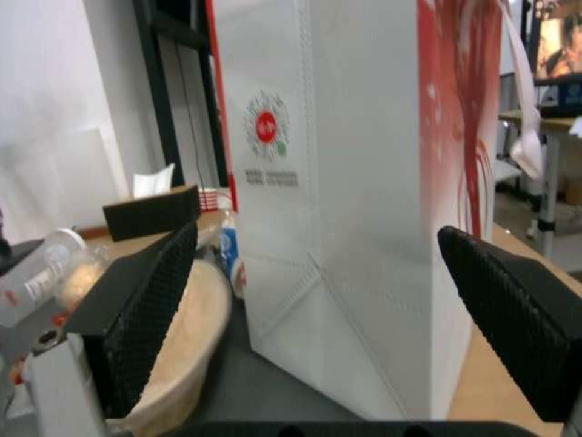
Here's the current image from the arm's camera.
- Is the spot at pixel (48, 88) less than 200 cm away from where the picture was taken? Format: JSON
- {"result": true}
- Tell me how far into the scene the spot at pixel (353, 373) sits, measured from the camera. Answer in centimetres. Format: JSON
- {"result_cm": 23.0}
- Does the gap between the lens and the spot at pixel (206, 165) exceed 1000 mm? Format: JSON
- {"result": true}
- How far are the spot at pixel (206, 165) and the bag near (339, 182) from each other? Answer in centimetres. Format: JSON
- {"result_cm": 125.1}
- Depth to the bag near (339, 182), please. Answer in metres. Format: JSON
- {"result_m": 0.198}
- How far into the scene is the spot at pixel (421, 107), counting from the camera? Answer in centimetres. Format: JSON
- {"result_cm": 15.3}
